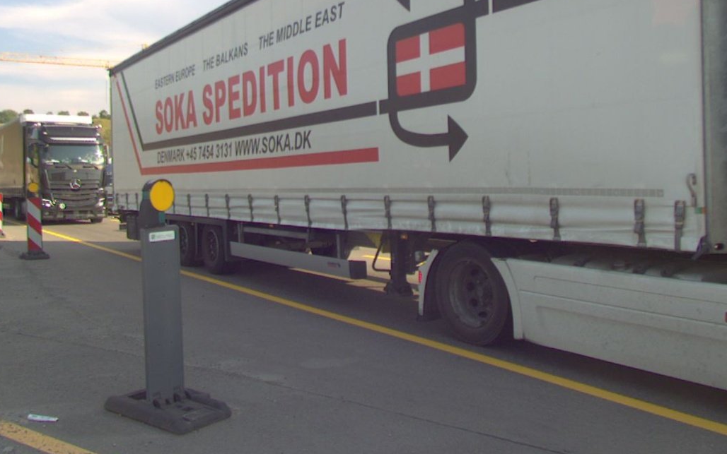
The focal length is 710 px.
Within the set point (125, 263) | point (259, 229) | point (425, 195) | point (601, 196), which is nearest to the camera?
point (601, 196)

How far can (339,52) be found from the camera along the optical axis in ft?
24.8

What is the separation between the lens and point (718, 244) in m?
4.75

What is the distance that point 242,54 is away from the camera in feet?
31.4

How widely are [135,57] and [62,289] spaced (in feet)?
17.0

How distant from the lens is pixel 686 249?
15.3ft

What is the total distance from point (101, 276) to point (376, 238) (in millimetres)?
6010

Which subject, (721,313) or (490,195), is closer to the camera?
(721,313)

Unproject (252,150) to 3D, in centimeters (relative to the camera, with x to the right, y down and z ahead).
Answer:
(-152, -100, 944)

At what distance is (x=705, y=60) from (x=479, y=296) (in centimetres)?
267

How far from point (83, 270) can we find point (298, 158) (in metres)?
5.96

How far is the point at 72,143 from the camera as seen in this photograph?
81.1ft

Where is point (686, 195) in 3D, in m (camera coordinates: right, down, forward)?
(2.04, -0.20, 4.66)

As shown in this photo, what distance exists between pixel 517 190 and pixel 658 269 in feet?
3.90

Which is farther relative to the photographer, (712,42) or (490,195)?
(490,195)

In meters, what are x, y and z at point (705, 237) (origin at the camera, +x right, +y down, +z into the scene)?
(2.13, 0.06, 4.63)

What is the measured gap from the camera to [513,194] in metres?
5.73

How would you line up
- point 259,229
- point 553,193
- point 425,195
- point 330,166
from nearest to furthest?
point 553,193 < point 425,195 < point 330,166 < point 259,229

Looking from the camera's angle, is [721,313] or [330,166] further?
[330,166]

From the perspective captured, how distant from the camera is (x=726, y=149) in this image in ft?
15.9

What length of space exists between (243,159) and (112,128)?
22.5 feet

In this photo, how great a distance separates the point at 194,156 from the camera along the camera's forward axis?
1120 cm

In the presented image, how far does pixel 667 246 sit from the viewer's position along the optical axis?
15.4 ft
